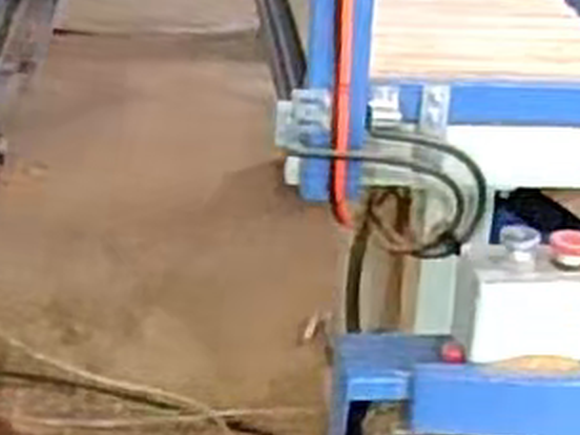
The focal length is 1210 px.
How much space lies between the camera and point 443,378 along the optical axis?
98.1cm

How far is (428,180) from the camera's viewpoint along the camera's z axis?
1.70 m

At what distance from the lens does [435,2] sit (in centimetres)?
215.2

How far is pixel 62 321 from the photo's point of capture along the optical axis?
9.184ft

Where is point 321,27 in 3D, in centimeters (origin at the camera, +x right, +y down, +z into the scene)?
(4.1, -24.1, 153.3)

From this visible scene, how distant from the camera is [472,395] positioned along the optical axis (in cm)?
97.0

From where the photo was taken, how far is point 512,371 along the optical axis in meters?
0.98

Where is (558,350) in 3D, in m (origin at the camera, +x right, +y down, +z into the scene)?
(0.221, 0.109, 0.985)

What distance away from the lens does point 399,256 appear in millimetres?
2089

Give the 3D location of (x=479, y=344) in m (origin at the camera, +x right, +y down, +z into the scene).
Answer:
(0.155, 0.104, 0.980)

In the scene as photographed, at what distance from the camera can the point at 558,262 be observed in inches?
39.23

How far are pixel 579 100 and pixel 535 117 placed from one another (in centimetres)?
6.9

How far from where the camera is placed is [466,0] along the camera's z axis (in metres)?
2.19
